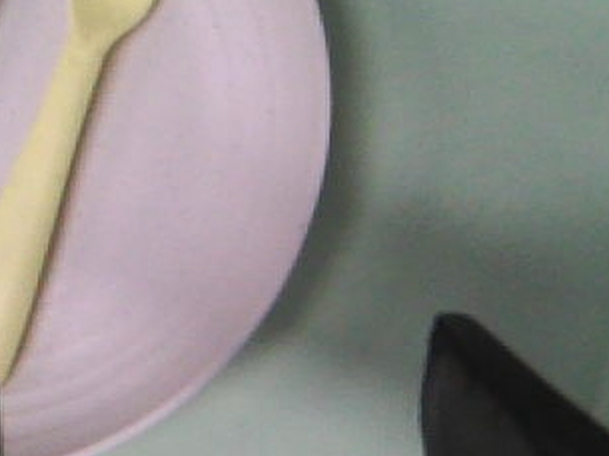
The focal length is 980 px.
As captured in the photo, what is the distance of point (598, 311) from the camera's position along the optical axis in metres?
0.287

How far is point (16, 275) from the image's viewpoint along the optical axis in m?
0.267

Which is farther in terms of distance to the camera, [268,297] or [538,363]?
[538,363]

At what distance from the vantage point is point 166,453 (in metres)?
0.275

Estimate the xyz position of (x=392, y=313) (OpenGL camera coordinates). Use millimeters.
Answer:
(24, -23, -283)

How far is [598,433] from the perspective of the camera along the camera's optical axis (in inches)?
3.61

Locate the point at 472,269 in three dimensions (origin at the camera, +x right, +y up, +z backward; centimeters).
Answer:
(4.7, -1.1, -28.6)

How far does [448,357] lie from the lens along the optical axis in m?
0.108

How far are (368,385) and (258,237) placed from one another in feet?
0.175

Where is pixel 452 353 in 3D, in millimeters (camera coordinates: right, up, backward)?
(15, -13, -108)

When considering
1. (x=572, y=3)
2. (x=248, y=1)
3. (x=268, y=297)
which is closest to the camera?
(x=268, y=297)

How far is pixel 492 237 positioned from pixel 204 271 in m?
0.082

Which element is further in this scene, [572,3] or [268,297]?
[572,3]

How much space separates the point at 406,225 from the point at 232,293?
57mm

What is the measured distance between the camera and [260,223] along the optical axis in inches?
10.38

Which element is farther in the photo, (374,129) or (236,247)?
(374,129)

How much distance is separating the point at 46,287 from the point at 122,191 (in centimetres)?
3.4

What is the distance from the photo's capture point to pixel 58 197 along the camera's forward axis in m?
0.270

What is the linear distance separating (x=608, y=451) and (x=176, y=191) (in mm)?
199

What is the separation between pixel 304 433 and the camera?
0.914 feet

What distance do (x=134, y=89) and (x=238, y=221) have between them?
50 millimetres

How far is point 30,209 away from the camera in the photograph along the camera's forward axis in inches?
10.59

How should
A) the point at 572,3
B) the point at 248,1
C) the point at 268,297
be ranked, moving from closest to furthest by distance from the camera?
the point at 268,297 → the point at 248,1 → the point at 572,3
